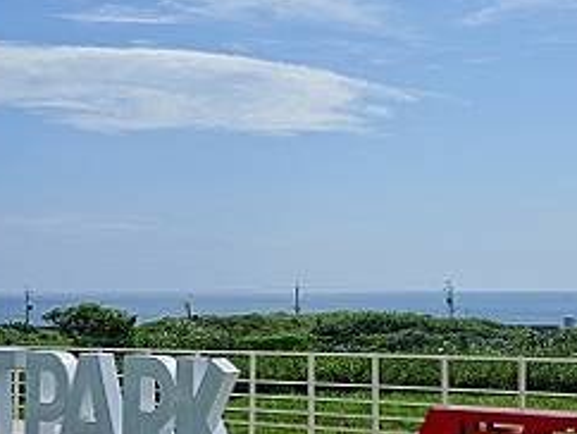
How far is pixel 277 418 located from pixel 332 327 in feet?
34.6

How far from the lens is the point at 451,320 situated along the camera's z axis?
113 feet

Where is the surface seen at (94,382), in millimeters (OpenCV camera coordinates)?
(-1579, 1348, 12301)

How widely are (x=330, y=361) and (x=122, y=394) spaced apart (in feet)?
36.3

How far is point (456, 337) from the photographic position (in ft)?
99.5

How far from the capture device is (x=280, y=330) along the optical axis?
2993cm

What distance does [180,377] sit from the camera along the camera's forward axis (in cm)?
1178

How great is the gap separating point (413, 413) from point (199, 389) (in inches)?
322

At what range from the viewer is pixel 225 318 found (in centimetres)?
3189

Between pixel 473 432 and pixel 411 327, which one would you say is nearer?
pixel 473 432

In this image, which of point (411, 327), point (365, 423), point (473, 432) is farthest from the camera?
point (411, 327)

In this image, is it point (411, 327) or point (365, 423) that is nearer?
point (365, 423)

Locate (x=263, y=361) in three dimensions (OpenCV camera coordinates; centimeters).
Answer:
(-42, 246, 2563)

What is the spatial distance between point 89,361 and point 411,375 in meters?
9.46

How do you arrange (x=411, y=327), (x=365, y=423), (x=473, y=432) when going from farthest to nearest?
(x=411, y=327) > (x=365, y=423) > (x=473, y=432)

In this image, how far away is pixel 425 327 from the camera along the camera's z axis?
32053 millimetres

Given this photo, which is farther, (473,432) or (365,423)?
(365,423)

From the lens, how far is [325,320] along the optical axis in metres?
31.9

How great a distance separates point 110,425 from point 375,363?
2.31 m

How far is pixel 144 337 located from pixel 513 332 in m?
9.60

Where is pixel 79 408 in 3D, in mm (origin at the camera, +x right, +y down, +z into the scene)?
(-1708, 1573, 12397)

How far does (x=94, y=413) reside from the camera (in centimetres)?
1234

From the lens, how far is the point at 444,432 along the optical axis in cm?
977
